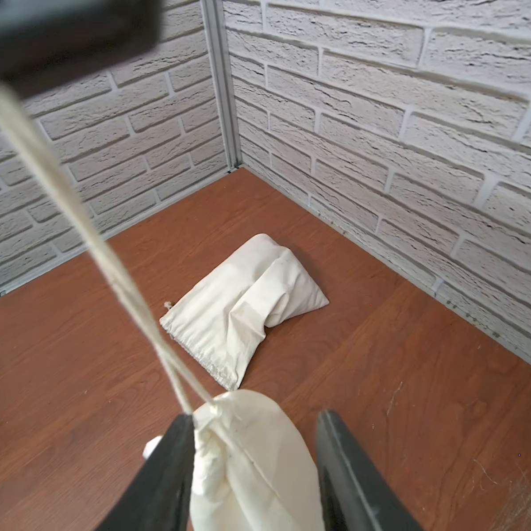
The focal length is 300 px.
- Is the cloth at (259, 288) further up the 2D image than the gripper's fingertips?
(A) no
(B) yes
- B
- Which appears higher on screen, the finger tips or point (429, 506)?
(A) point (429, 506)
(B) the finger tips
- B
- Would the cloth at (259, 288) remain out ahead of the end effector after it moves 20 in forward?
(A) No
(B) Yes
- A
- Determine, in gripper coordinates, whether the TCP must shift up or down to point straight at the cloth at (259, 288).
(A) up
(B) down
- B
